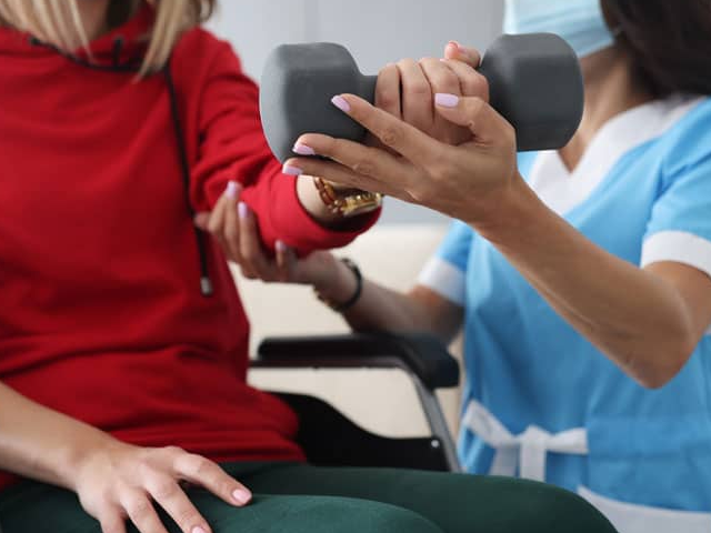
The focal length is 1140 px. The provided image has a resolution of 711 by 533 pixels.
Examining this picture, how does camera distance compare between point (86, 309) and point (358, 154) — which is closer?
point (358, 154)

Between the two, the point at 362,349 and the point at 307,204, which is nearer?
the point at 307,204

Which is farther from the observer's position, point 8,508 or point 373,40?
point 373,40

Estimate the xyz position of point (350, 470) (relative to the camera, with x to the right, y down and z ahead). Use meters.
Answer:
(0.00, 0.16, 0.89)

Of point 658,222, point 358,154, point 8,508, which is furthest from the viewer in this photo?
point 658,222

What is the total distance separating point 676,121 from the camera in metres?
1.12

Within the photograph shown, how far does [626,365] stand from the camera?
96cm

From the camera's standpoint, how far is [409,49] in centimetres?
167

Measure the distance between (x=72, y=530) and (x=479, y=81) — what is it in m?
0.41

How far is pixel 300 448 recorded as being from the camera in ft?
3.43

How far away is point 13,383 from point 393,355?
35 centimetres

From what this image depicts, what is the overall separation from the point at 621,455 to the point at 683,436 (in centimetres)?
6

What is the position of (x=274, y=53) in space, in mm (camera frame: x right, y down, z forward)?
(-42, -110, 592)

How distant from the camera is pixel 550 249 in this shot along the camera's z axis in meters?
0.80

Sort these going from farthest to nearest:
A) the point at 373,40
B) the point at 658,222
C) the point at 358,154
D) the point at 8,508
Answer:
the point at 373,40 > the point at 658,222 > the point at 8,508 > the point at 358,154

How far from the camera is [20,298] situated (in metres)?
0.93

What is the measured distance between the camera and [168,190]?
3.29 ft

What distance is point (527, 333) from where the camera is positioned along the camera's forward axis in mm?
1147

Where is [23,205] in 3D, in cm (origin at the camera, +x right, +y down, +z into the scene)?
(-27, -5, 94)

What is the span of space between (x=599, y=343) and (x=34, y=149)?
0.50 metres

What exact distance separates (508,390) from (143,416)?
1.38ft

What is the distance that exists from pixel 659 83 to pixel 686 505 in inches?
16.4

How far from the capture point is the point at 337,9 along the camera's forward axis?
238 centimetres
